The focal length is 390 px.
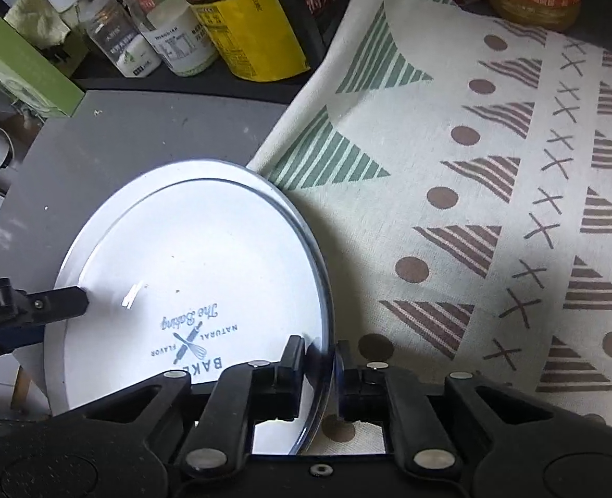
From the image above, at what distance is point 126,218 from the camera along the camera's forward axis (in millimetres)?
208

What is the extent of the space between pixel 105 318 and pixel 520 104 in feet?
0.928

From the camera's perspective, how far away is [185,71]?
0.297 meters

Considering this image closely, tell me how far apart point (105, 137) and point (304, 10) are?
0.831ft

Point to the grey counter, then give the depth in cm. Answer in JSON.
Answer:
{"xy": [66, 154], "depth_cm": 35.3}

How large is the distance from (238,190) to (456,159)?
124 mm

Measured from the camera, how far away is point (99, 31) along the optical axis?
271mm

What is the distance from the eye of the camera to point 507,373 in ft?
0.523

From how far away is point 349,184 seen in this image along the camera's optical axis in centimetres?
22.2

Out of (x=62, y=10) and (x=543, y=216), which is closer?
(x=543, y=216)

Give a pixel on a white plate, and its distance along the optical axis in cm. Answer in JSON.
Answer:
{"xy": [186, 243], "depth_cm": 19.9}

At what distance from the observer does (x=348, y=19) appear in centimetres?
20.0

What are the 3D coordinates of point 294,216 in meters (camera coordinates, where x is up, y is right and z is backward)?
(0.014, -0.005, -0.164)

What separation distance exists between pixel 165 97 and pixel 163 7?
3.58 inches

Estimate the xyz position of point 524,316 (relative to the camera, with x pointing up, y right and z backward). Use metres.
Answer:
(-0.033, 0.107, -0.167)

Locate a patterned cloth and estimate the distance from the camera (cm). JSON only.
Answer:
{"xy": [519, 181], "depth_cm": 19.0}

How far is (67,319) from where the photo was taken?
19.6cm

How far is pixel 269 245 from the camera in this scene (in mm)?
177

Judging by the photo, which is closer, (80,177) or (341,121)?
(341,121)

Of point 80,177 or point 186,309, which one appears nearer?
point 186,309
